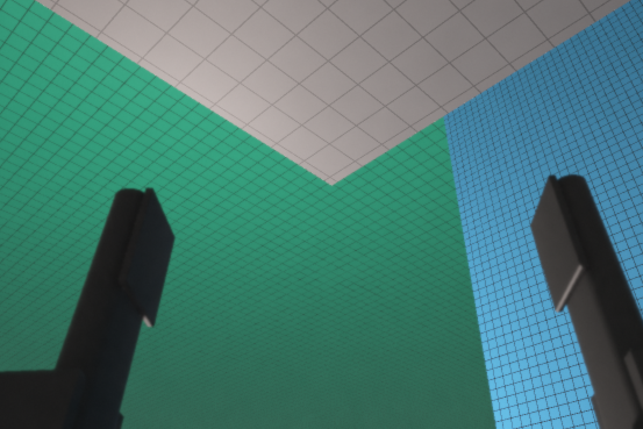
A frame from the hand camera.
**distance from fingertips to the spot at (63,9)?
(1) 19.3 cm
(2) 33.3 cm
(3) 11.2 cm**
(2) 33.3 cm

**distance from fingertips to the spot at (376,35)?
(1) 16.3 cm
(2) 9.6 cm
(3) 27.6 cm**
(3) 27.6 cm

